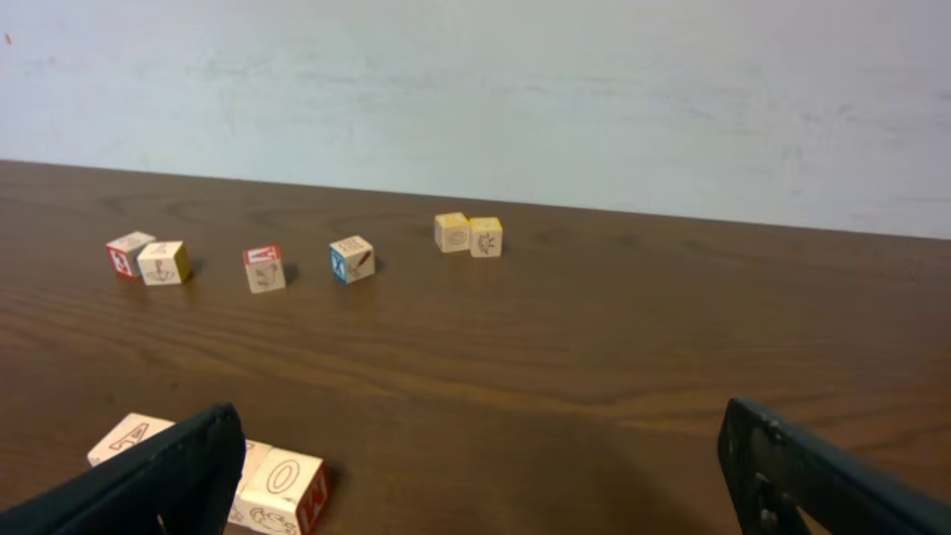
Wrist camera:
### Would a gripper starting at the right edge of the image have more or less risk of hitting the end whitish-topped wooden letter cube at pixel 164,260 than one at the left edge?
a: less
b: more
a

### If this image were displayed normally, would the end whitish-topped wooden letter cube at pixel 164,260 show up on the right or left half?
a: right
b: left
b

